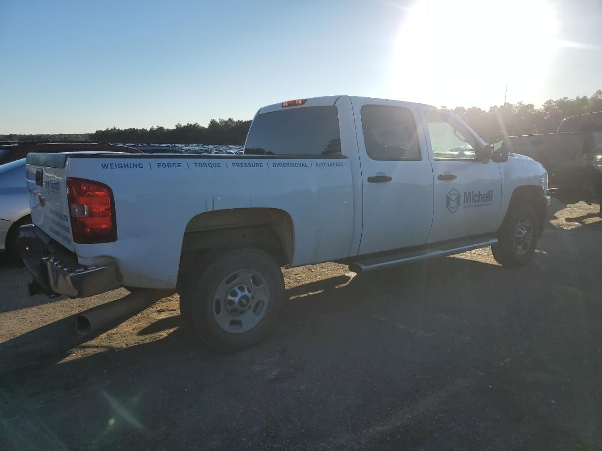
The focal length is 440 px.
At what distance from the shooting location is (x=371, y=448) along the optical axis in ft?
8.09

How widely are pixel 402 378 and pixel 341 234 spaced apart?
4.68 ft

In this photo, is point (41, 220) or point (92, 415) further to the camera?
point (41, 220)

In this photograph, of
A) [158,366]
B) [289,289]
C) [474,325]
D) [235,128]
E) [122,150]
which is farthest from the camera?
[235,128]

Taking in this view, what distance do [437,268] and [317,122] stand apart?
313cm

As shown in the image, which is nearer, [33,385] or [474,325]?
[33,385]

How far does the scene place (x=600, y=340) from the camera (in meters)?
3.87

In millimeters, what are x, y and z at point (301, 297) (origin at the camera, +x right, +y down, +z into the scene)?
(8, 858, 5250)

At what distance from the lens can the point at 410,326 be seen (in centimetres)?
421

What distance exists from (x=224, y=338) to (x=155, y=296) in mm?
647

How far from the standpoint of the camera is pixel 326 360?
3541 mm

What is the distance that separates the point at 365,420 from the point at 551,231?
8276 millimetres

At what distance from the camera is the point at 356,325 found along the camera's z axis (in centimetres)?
429

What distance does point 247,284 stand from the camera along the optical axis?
3668mm

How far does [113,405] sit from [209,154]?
1903mm

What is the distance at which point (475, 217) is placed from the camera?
5.46 metres

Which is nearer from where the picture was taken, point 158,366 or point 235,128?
point 158,366

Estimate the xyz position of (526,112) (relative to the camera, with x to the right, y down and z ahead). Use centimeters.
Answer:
(1837, -922, 3575)

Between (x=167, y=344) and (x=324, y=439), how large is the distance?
1.91 meters

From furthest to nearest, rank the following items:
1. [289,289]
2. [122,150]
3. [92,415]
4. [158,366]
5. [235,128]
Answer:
[235,128]
[122,150]
[289,289]
[158,366]
[92,415]

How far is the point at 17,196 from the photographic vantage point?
20.3 feet

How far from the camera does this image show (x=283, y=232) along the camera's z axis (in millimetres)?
3949

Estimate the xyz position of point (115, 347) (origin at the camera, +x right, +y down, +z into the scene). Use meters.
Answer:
(-1.64, 1.08, 3.88)
